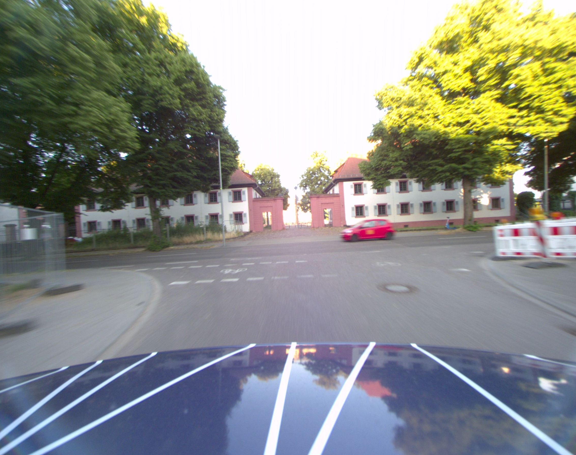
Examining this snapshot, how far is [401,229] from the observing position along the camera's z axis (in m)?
15.0

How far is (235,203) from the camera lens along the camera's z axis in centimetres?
3093

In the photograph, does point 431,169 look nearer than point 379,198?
Yes

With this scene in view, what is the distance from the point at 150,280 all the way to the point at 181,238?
55.2 feet

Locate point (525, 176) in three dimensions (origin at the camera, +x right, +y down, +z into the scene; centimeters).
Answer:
(2239, -480, 2122)

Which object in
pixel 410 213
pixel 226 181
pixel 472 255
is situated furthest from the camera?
pixel 410 213

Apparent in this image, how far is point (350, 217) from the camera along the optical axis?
3068cm

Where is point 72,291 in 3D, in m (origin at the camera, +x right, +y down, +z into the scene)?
(-5.47, 1.63, 6.11)

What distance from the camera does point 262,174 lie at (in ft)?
154

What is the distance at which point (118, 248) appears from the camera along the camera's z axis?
22.6m

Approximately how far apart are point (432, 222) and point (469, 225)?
44.3 ft

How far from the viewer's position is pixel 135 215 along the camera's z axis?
102ft

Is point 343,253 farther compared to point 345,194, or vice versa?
point 345,194

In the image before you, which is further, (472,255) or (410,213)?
(410,213)

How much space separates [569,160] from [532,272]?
2258cm

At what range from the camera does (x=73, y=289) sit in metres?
7.12

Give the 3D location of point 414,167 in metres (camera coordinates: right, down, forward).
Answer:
(10.58, -4.96, 19.04)

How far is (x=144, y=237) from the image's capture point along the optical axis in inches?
982

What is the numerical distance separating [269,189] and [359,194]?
23.2 m

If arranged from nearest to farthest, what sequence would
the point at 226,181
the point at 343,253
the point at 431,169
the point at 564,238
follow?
the point at 564,238 → the point at 343,253 → the point at 431,169 → the point at 226,181

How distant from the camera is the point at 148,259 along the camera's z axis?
45.7ft

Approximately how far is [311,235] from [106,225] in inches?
1076

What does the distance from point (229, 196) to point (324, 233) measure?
13738 millimetres
